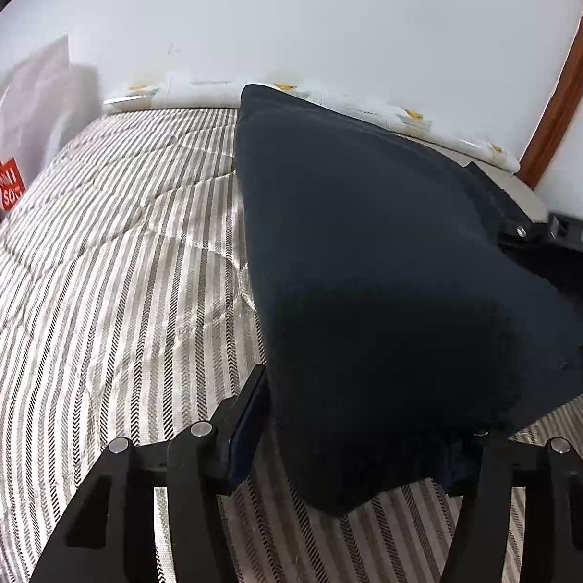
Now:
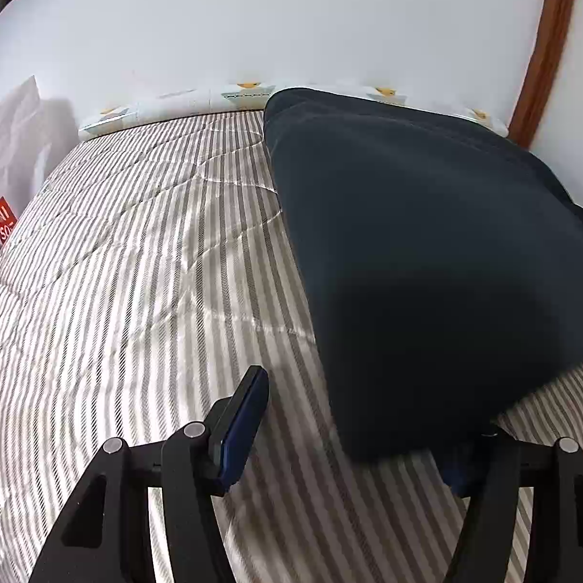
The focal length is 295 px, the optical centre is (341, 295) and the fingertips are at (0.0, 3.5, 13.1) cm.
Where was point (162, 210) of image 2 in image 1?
[203, 200]
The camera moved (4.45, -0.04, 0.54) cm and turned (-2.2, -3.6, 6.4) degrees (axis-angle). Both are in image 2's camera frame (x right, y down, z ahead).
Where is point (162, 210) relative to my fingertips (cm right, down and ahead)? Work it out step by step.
Match in image 1: (203, 200)
Lens distortion: too large to triangulate
Depth by eye ≈ 20.3 cm
Right of the camera ≈ -14.7 cm
Down from the camera ≈ -7.0 cm
Offset = (right, down, depth) - fingertips = (-14.7, -7.0, 20.3) - (0.0, 3.5, 13.1) = (-14.7, -10.5, 7.2) cm
Between the fingers? no
